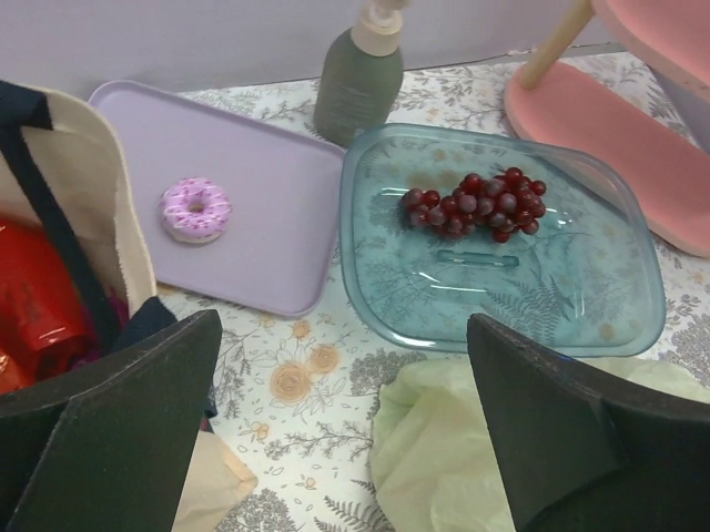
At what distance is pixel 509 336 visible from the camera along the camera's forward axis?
0.12 meters

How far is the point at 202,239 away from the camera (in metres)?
0.44

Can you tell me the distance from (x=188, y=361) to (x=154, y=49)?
1.560 feet

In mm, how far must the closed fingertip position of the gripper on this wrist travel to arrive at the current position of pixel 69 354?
262

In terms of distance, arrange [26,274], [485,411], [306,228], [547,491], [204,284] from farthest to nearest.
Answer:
1. [306,228]
2. [204,284]
3. [26,274]
4. [485,411]
5. [547,491]

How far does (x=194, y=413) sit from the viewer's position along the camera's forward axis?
0.414ft

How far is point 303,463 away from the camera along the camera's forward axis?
0.41 metres

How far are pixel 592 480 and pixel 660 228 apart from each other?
25.21 inches

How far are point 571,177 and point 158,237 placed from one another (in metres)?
0.53

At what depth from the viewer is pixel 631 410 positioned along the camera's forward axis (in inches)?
2.59

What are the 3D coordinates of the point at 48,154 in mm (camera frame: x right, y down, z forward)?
(-167, -65, 242)

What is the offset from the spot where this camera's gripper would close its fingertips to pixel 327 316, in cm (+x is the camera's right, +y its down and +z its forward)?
(-1.8, 3.1, 31.2)

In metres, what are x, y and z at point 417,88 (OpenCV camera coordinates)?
(0.100, -0.255, 0.606)

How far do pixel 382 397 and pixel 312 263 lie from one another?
15.9cm

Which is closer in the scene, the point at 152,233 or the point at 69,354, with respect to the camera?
the point at 69,354

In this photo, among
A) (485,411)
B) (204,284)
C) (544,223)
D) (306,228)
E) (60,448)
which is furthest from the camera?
(544,223)

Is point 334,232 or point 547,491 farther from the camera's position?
point 334,232

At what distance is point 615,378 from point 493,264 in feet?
1.49

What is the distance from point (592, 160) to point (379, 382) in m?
0.37

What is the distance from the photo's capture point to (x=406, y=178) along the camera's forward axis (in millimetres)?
546

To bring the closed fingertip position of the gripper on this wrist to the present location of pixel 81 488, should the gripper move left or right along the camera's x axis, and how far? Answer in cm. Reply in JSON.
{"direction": "left", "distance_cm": 4.4}

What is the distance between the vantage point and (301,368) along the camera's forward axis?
0.44 m

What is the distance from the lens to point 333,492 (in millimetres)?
404

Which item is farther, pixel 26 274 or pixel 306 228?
pixel 306 228

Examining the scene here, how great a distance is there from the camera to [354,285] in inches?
15.61

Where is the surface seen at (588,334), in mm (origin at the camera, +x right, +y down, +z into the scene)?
(293, 78, 522)

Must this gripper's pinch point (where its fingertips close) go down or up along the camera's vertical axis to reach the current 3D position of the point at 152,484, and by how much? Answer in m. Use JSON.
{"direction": "down", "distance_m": 0.032}
